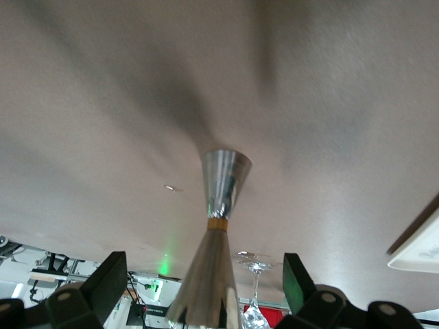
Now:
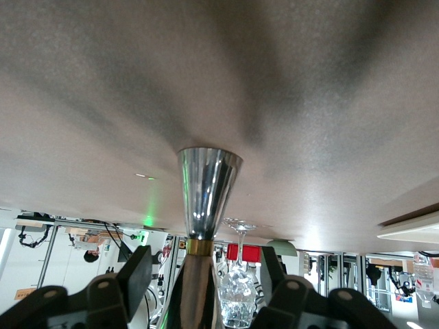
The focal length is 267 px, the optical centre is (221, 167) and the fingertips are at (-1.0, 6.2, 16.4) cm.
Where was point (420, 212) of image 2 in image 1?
[423, 214]
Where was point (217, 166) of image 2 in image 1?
[232, 163]
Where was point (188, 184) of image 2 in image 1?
[210, 177]
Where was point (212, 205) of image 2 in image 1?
[227, 190]
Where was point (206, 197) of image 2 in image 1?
[222, 184]
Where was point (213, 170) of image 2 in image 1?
[229, 166]
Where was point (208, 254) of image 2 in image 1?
[224, 230]
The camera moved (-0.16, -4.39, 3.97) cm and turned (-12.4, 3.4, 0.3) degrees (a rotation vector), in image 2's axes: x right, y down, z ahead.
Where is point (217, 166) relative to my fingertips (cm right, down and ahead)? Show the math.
Match in image 1: (232, 163)
Lens distortion: small
Without the rotation = (232, 163) rotated by (12.4, -3.4, -0.3) degrees = (216, 104)
Shift in y = 104 - 166 = -62 px
Pixels from centre = 104 - 167 = -63 px
Depth = (focal length · move down - pixels from centre · move ahead) / shift = (267 · (-4.39) - (-63) · 3.97) / (-62) = (-1172.13 - (-250.11)) / (-62) = -922.02 / (-62) = 14.9 cm
Right of the camera = (x - centre x) · depth / focal length = (217 - 221) · 14.9 / 267 = -0.2 cm
Down from the camera = (y - centre y) · depth / focal length = (166 - 167) · 14.9 / 267 = -0.1 cm
From the fingertips = (right, down, depth) - fingertips = (-0.2, -0.1, 14.9) - (-1.0, 6.2, 16.4) = (0.8, -6.3, -1.5) cm
Between the fingers? no
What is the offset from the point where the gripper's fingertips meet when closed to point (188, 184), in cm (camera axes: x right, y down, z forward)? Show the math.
Match in image 1: (210, 177)
Lens distortion: small
Without the rotation = (210, 177) rotated by (12.4, -3.4, -0.3) degrees = (194, 119)
Shift in y = 119 - 184 = -65 px
Pixels from centre = 119 - 167 = -48 px
Depth = (focal length · move down - pixels from centre · move ahead) / shift = (267 · (-4.39) - (-48) · 3.97) / (-65) = (-1172.13 - (-190.56)) / (-65) = -981.57 / (-65) = 15.1 cm
Right of the camera = (x - centre x) · depth / focal length = (188 - 221) · 15.1 / 267 = -1.9 cm
Down from the camera = (y - centre y) · depth / focal length = (184 - 167) · 15.1 / 267 = 1.0 cm
From the fingertips = (right, down, depth) - fingertips = (-1.9, 1.0, 15.1) - (-1.0, 6.2, 16.4) = (-0.9, -5.2, -1.3) cm
Between the fingers? no
